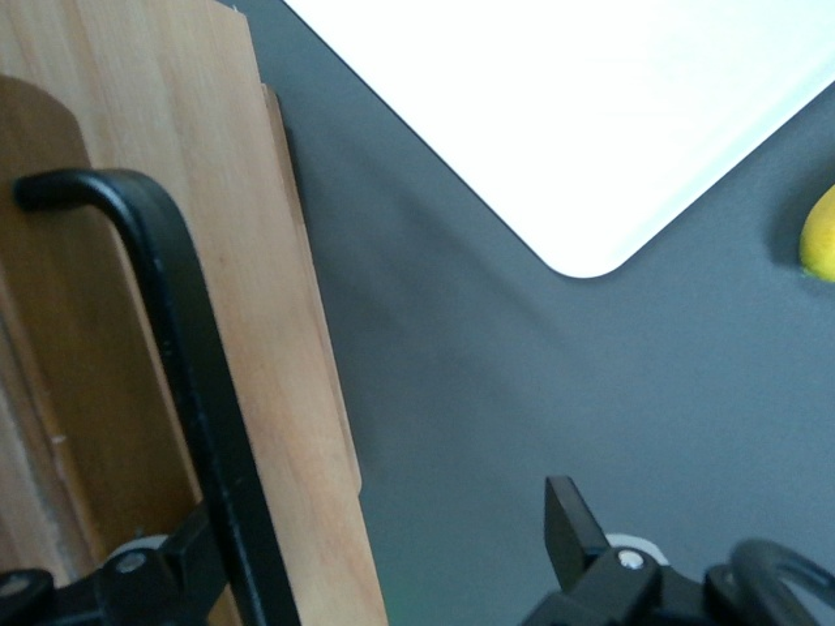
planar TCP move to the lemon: Right: 227 mm / up: 67 mm.
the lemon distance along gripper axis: 137 mm.
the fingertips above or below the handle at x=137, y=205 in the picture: Below.
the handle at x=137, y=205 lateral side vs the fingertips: Left.
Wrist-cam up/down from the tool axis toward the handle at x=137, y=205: Up.
